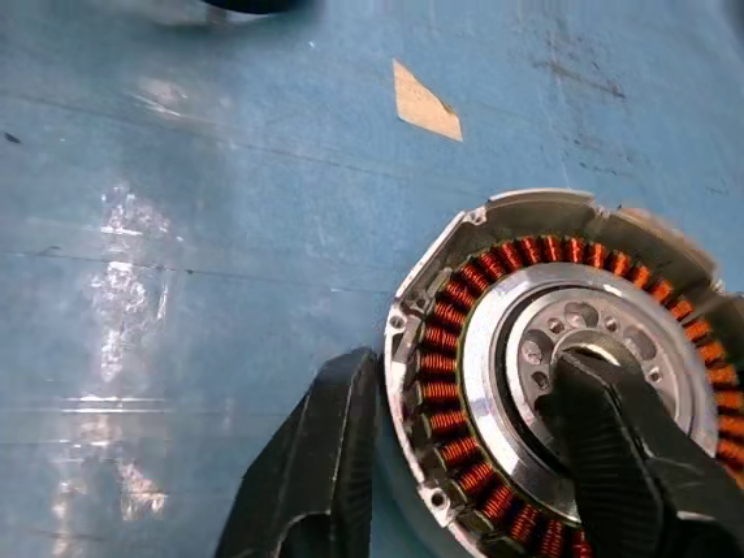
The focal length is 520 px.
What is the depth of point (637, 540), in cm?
6.6
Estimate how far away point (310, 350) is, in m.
0.124
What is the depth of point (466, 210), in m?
0.166
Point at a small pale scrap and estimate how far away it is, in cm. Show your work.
Location: (420, 107)
Opposite edges: (394, 85), (455, 140)
Size in the image = √((455 - 394)² + (140 - 85)²) = 82 px
Real size ≈ 2.8 cm
Depth = focal length · real size / size in the image = 520 · 2.8 / 82 = 17.8 cm
